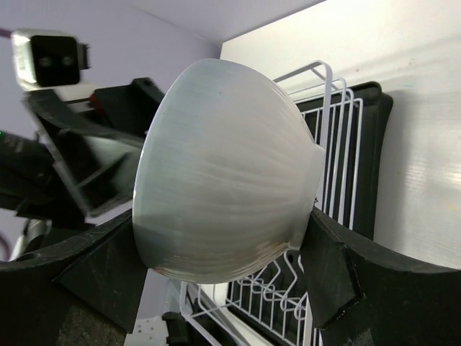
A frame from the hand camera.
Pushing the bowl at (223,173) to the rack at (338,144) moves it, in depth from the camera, farther
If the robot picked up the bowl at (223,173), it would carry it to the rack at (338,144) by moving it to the right in the frame.
